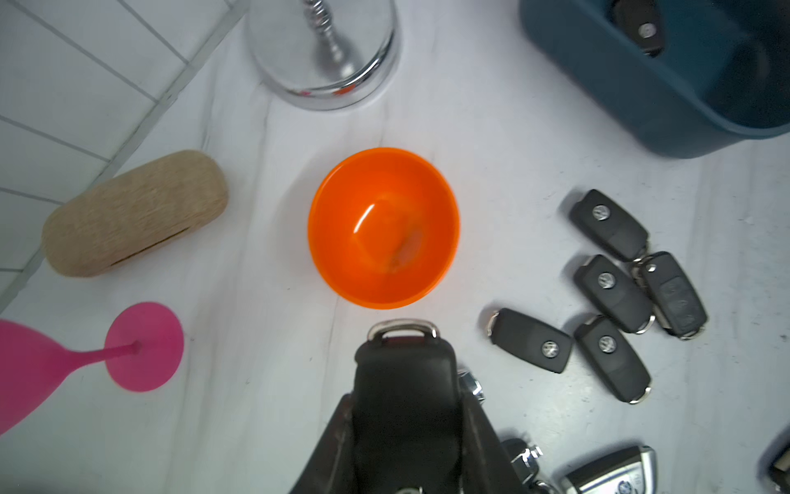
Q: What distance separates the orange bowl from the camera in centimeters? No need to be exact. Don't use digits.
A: twenty-five centimetres
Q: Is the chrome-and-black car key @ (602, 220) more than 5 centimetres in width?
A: nope
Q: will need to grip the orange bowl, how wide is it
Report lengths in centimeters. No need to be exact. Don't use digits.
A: eleven centimetres
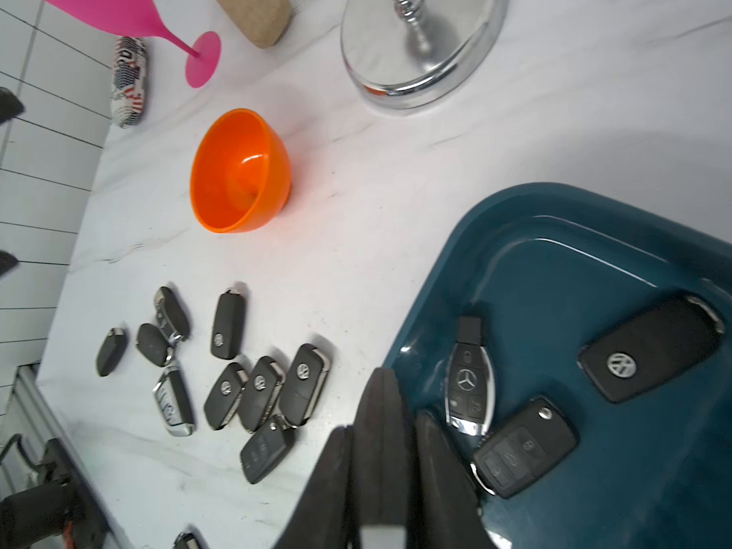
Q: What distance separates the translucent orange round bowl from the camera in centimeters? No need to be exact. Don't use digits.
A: thirty-five centimetres
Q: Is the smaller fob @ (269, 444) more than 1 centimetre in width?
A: yep
